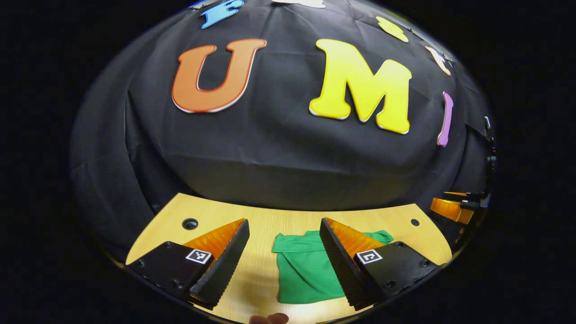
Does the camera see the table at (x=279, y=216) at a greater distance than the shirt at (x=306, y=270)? yes
